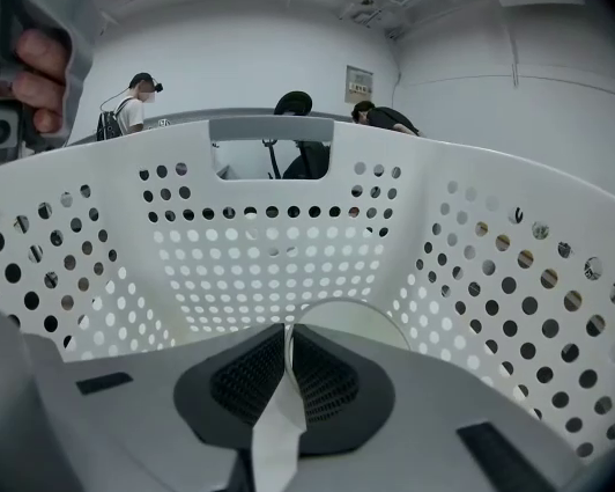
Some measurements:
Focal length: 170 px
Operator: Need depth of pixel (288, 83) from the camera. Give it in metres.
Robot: About 1.70 m
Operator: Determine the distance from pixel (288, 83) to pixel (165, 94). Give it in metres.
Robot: About 1.56 m
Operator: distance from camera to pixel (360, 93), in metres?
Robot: About 1.98 m
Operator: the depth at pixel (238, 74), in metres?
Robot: About 1.46 m
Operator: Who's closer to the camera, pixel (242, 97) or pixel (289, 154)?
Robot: Pixel (242, 97)
